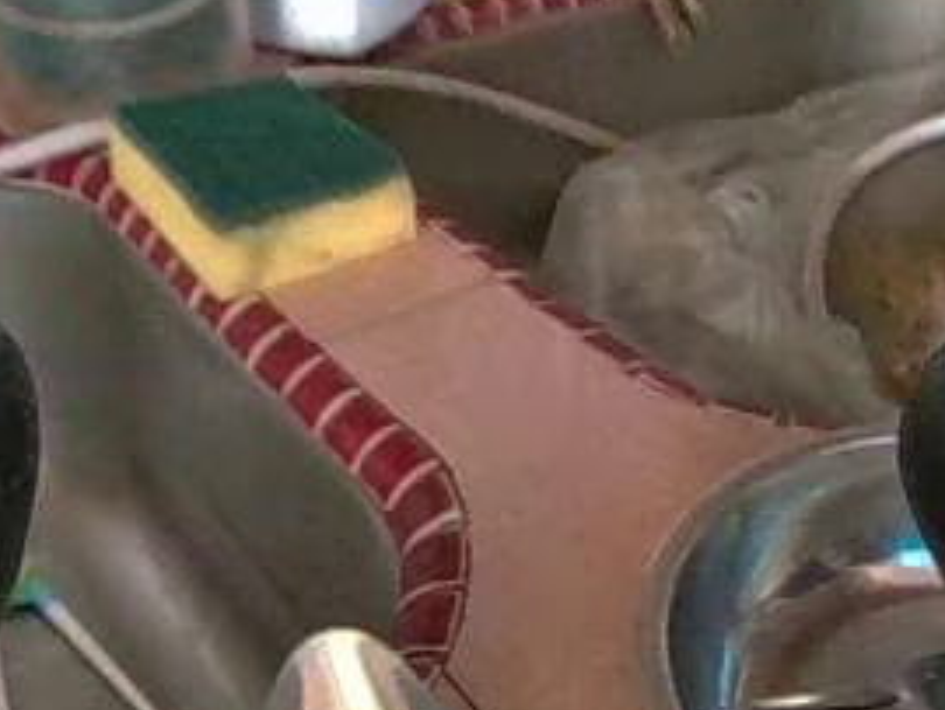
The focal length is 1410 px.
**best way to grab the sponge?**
Close the jaws gently on two opposite sides of it, since it's soft and will compress, then lift straight up.

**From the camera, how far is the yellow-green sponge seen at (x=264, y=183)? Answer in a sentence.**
The camera is separated from the yellow-green sponge seen at (x=264, y=183) by 427 mm.

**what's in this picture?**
A green and yellow sponge sits on a pinkish tiled surface edged with dark red tiles, with grey basin-like recesses on both sides and shiny metal and translucent items around it.

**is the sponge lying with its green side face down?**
No, the green side is facing up.

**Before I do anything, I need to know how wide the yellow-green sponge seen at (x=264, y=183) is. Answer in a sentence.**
The yellow-green sponge seen at (x=264, y=183) has a width of 82 mm.

